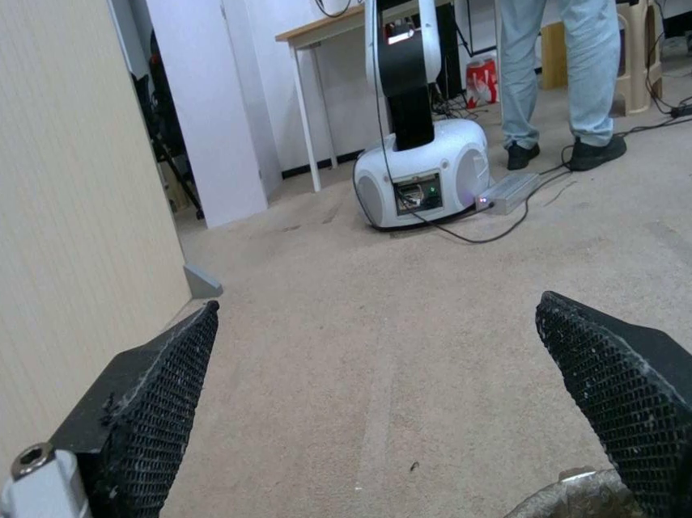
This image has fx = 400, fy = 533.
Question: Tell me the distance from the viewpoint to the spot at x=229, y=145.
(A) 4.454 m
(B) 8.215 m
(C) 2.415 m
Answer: C

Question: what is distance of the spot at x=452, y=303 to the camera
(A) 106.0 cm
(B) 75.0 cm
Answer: A

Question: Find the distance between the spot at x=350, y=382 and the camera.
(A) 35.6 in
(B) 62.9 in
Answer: A

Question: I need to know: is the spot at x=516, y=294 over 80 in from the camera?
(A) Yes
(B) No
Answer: B

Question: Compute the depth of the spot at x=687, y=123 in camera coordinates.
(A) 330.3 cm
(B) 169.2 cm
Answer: B

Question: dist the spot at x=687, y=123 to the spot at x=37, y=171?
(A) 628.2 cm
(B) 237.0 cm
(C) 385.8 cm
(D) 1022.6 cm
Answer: B

